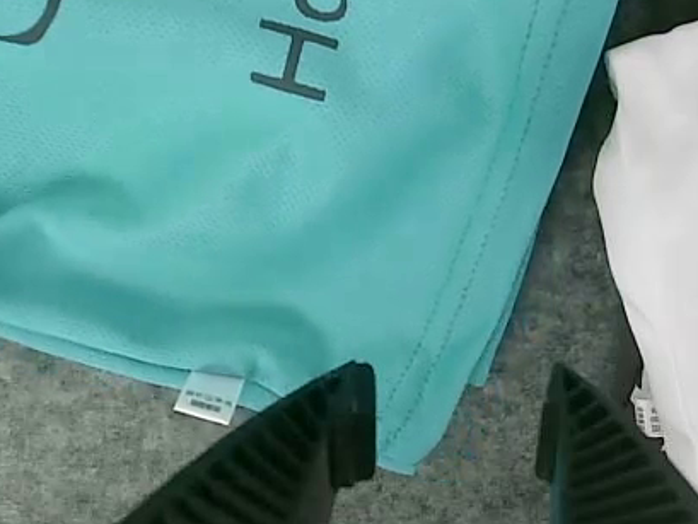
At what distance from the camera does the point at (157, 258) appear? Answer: 0.210m
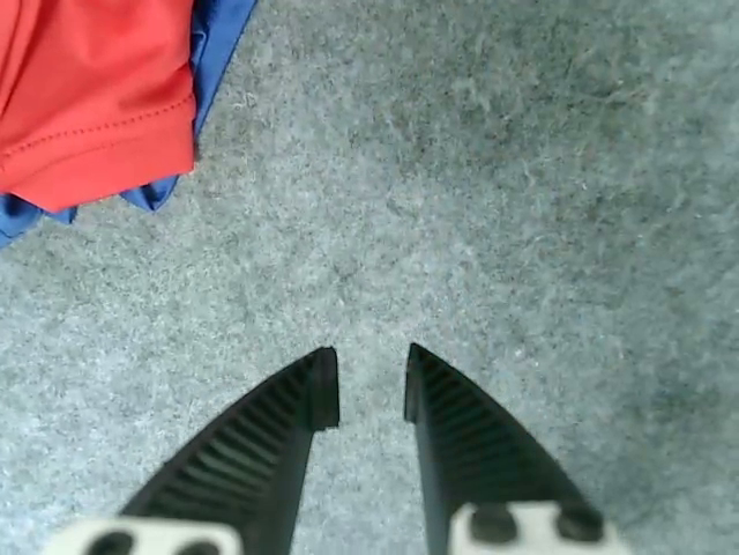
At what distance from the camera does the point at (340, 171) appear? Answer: 0.166m
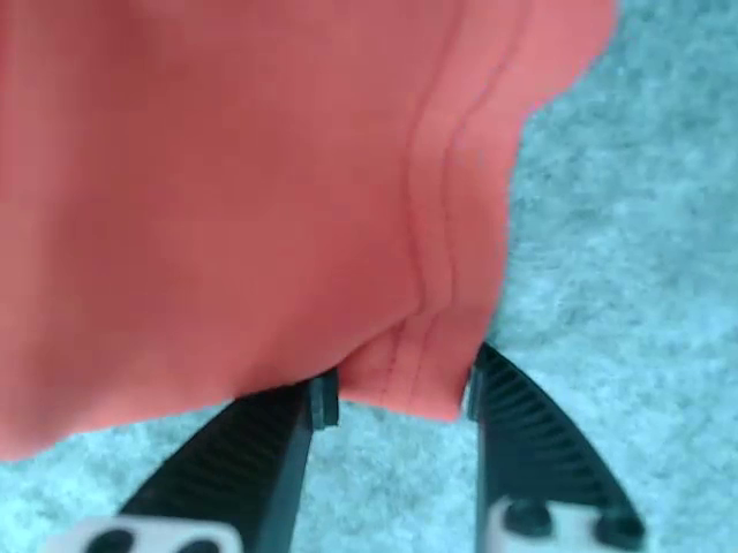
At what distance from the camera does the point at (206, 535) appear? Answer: 0.073m
